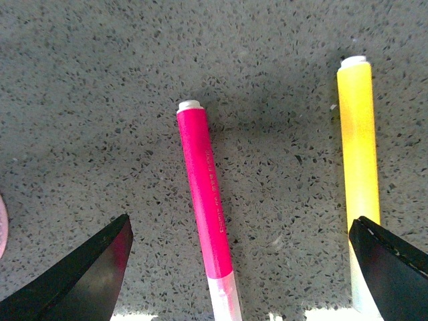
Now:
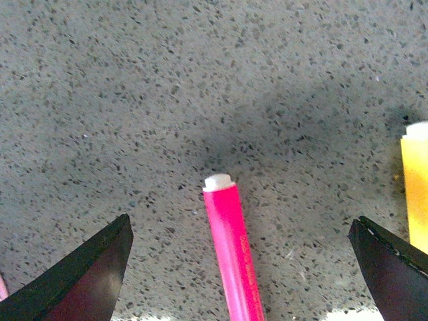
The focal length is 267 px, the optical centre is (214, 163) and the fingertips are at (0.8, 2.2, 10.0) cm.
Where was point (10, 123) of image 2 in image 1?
[14, 61]
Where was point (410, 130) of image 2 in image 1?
[344, 62]
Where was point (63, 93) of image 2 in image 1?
[62, 36]
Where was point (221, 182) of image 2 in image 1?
[192, 106]
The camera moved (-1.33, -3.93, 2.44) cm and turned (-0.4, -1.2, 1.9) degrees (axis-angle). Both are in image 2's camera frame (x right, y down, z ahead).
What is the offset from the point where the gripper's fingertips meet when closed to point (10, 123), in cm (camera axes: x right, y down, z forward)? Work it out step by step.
Same point in image 1: (14, 61)
Lens distortion: small
With the camera's turn undone = (14, 61) rotated by (0.4, 1.2, -1.9) degrees = (19, 67)
Parallax in y = 67 − 123 = -56 px
Pixels from centre = 67 − 163 = -96 px
Depth = (focal length × move down − pixels from centre × move ahead) ÷ parallax = (267 × (-3.93) − (-96) × 2.44) ÷ (-56) = (-1049.31 − (-234.24)) ÷ (-56) = -815.07 ÷ (-56) = 14.6 cm
Right of the camera = (x − centre x) × depth ÷ focal length = (10 − 214) × 14.6 ÷ 267 = -11.2 cm
Down from the camera = (y − centre y) × depth ÷ focal length = (123 − 163) × 14.6 ÷ 267 = -2.2 cm
From the fingertips = (right, down, depth) − fingertips = (-11.2, -2.2, 14.6) − (0.8, 2.2, 10.0) = (-12.0, -4.4, 4.6) cm
If I closed now, would that point be between the fingertips? no
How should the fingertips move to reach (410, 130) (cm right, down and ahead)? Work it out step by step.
Same point in image 1: (344, 62)
Lens distortion: small
With the camera's turn undone = (344, 62) rotated by (0.4, 1.2, -1.9) degrees = (348, 54)
Parallax in y = 54 − 130 = -76 px
Pixels from centre = 54 − 163 = -109 px
Depth = (focal length × move down − pixels from centre × move ahead) ÷ parallax = (267 × (-3.93) − (-109) × 2.44) ÷ (-76) = (-1049.31 − (-265.96)) ÷ (-76) = -783.35 ÷ (-76) = 10.3 cm
Right of the camera = (x − centre x) × depth ÷ focal length = (410 − 214) × 10.3 ÷ 267 = 7.6 cm
Down from the camera = (y − centre y) × depth ÷ focal length = (130 − 163) × 10.3 ÷ 267 = -1.3 cm
From the fingertips = (right, down, depth) − fingertips = (7.6, -1.3, 10.3) − (0.8, 2.2, 10.0) = (6.8, -3.5, 0.3) cm
If I closed now, would that point be between the fingertips? no
